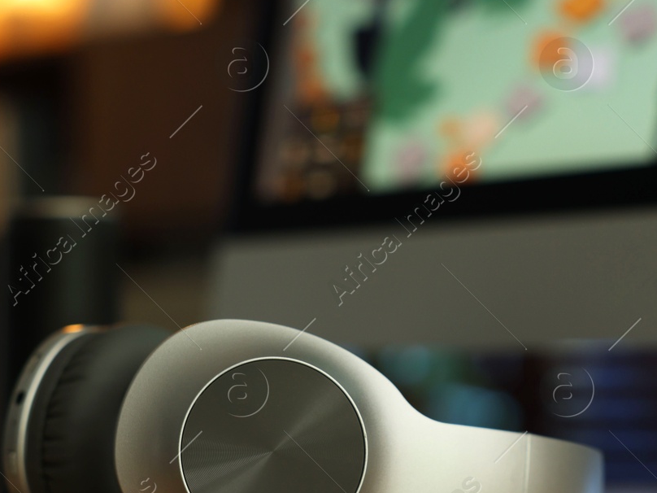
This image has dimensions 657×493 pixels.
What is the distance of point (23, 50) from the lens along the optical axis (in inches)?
98.9

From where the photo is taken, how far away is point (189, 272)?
2212mm

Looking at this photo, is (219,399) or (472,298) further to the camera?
(472,298)

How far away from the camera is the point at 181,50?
216cm

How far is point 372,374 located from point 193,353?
2.6 inches

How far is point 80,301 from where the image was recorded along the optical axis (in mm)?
762

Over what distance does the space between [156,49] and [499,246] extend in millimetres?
1593

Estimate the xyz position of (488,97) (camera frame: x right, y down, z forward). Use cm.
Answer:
(11, -10, 76)

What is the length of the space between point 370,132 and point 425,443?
0.43 m

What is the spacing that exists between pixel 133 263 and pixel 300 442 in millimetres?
1911

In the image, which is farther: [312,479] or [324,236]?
[324,236]

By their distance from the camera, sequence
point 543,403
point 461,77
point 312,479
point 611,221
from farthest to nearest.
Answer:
point 543,403
point 461,77
point 611,221
point 312,479

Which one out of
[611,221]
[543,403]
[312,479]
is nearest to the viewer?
[312,479]

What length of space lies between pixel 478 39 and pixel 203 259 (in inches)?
56.5

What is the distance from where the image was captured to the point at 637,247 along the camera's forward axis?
638 mm

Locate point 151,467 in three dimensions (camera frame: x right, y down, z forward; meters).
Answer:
(-0.06, 0.08, 0.41)

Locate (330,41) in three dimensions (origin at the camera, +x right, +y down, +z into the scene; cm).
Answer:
(0, -16, 88)

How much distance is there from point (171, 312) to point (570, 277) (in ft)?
5.33

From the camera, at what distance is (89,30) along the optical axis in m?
2.35

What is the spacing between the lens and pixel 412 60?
812 mm

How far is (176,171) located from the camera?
2.10 m

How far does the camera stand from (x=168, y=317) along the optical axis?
2148 mm
